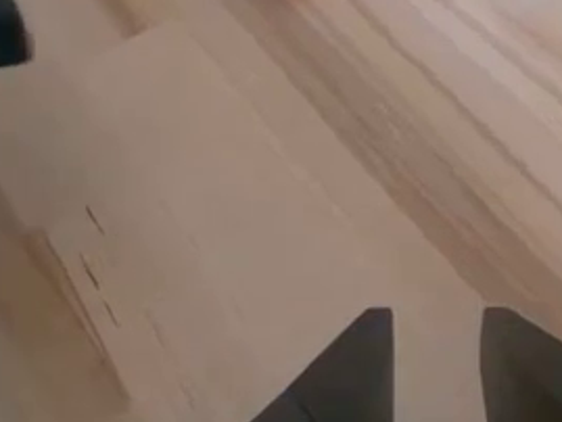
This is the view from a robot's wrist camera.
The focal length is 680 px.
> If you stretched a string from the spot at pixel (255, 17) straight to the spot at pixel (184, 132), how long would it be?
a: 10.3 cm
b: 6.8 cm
b
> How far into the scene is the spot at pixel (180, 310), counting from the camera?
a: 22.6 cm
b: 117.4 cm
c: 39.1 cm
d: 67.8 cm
a
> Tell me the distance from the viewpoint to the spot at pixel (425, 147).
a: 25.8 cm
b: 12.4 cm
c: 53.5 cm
a
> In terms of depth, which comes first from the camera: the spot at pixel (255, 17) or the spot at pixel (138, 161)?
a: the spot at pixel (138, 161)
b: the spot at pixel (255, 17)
a
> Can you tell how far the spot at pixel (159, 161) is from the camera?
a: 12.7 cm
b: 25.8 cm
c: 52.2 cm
b
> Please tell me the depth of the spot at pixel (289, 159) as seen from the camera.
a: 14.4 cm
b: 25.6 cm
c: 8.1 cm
b
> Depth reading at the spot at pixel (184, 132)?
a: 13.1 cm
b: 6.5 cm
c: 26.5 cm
c
